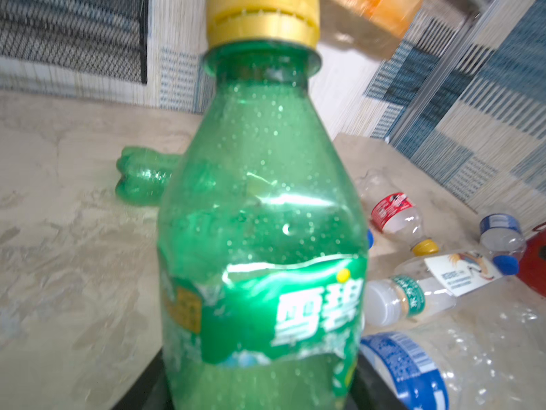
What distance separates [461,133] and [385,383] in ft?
2.732

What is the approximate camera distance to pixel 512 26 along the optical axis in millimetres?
587

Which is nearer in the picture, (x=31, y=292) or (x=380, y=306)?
(x=31, y=292)

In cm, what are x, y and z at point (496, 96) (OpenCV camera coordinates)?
(56.9, -26.0, 61.9)

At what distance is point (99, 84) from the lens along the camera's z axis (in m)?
0.379

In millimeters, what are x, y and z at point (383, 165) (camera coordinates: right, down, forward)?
(296, -101, 639)

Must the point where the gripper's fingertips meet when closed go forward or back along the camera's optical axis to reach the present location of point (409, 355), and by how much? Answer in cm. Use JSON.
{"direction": "forward", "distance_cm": 8.7}

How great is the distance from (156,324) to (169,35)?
43.5 centimetres

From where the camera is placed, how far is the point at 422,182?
644mm

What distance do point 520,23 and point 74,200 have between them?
95.8 cm

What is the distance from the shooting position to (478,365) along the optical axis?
20.5 centimetres

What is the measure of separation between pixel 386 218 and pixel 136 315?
361mm

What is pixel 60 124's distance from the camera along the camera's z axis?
0.998ft

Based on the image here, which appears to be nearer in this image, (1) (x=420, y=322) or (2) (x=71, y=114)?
(1) (x=420, y=322)

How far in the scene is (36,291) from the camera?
6.68 inches

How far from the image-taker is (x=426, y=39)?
2.070 ft

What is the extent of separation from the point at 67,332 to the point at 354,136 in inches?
29.60

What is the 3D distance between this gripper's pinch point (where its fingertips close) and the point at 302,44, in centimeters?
9.5

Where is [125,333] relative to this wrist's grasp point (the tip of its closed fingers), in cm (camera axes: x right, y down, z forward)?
(-10.8, 4.6, 8.0)

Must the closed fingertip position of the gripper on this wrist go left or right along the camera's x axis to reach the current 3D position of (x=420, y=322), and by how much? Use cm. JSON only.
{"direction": "right", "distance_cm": 18.6}

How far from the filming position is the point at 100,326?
171mm

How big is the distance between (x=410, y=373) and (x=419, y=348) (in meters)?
0.029

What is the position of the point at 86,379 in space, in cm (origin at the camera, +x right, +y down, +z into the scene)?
(-12.6, 11.0, 14.9)

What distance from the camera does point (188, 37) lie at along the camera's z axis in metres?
0.404

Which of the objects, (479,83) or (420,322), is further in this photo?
(479,83)

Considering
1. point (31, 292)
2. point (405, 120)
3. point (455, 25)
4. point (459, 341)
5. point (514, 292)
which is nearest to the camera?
point (31, 292)

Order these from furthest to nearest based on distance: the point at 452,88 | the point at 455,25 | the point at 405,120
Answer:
1. the point at 405,120
2. the point at 452,88
3. the point at 455,25
